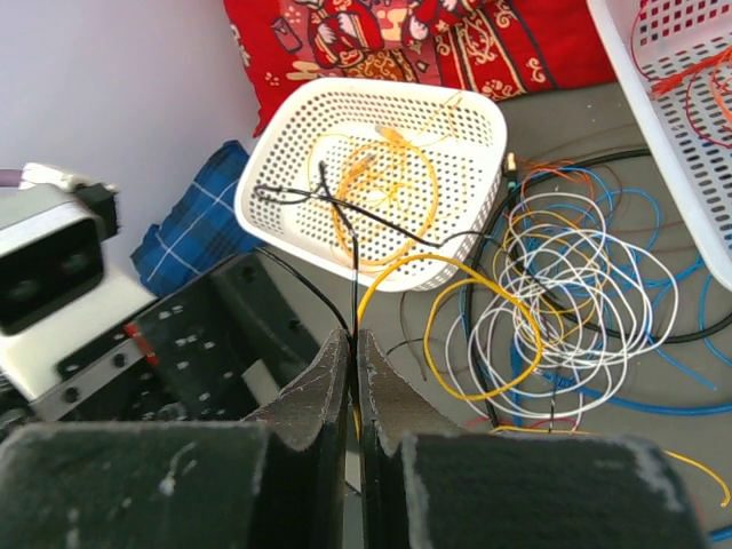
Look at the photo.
The point at <522, 395> vs the point at <333, 244>, which is nearer the lens? The point at <522, 395>
Let me know how far beyond the point at <386, 402> the point at <527, 36> sits along the viewing direction. In centimeters, please. Roughly is fine. 39 centimeters
how much farther is the point at <134, 165> compared to the point at <575, 378>
In centimeters, please. Roughly is fine. 30 centimeters
The point at <52, 87> — depth? In centimeters, please. Roughly is fine. 60 centimeters
